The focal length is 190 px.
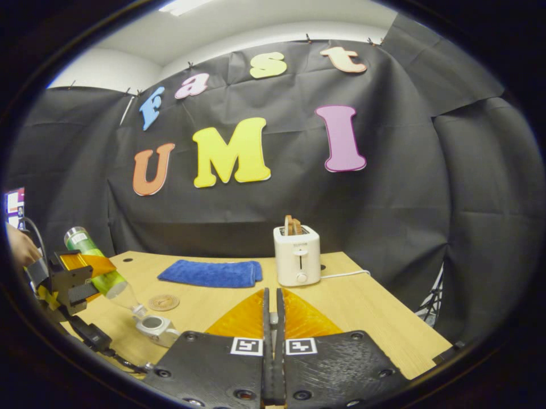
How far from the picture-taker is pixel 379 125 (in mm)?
591

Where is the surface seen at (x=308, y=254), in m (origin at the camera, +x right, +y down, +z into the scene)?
(0.093, 0.143, 0.462)

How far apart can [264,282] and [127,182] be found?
1.042 metres

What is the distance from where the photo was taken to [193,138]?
0.804 meters

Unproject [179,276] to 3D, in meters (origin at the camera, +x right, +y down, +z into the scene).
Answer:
(-0.330, 0.281, 0.554)

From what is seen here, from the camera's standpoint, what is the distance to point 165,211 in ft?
2.751

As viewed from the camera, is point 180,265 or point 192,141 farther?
point 192,141

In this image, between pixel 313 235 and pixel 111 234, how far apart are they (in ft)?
4.185

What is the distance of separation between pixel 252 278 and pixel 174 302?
0.256 meters

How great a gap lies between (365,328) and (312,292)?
0.202 metres

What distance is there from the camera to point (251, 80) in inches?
28.95

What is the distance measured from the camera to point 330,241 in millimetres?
709

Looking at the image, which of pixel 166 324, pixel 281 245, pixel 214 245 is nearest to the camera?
pixel 166 324

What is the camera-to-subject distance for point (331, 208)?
0.680 metres

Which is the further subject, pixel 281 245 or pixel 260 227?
pixel 260 227

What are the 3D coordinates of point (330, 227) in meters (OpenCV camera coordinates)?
(0.223, 0.096, 0.696)

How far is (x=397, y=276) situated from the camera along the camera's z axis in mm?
591

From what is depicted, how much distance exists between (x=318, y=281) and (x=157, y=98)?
142.4 cm

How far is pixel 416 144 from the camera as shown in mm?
545

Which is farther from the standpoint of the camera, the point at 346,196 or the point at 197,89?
the point at 197,89

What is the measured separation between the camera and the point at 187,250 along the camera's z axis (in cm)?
83.5

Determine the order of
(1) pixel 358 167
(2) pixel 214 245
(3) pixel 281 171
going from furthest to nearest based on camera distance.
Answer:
(2) pixel 214 245
(3) pixel 281 171
(1) pixel 358 167

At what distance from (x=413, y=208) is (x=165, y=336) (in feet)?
2.757
